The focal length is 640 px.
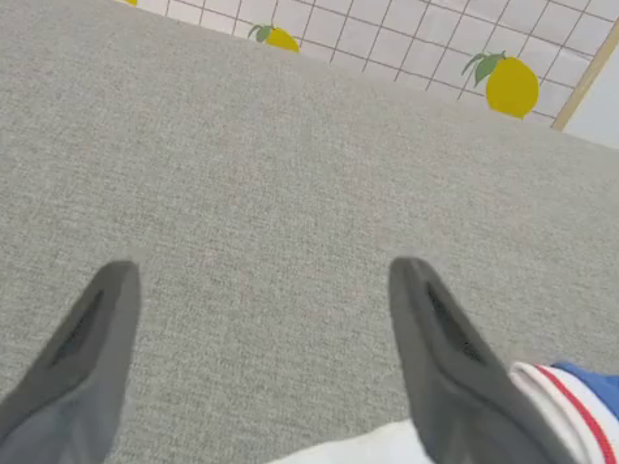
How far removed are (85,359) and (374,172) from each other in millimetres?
235

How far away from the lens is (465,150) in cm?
35.8

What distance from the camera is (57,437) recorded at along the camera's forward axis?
0.07 meters

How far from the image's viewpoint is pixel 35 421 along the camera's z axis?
71 millimetres

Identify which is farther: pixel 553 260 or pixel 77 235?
pixel 553 260

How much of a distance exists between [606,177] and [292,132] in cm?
19.9

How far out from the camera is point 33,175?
0.749 feet

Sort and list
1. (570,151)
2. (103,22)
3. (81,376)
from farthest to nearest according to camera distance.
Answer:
1. (570,151)
2. (103,22)
3. (81,376)

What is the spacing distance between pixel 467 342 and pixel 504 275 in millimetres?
191

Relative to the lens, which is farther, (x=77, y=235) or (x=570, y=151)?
(x=570, y=151)

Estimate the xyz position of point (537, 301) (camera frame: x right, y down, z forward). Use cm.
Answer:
(9.0, 2.8, 26.5)

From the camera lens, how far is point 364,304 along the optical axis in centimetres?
23.1

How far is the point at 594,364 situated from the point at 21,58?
0.28m

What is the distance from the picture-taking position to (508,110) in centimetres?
96.4

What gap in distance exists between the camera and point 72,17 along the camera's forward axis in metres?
0.35

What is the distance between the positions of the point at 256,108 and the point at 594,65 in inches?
29.42

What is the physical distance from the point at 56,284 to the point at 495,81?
0.85 meters

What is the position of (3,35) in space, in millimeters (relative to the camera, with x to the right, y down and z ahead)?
(-155, -100, 306)

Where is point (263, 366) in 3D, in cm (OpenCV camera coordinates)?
(-1.5, 4.2, 19.7)

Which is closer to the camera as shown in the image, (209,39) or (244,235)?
(244,235)

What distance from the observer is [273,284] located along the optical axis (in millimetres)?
223

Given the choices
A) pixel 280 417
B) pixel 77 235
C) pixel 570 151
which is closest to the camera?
pixel 280 417

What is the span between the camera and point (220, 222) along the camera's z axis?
0.786 ft
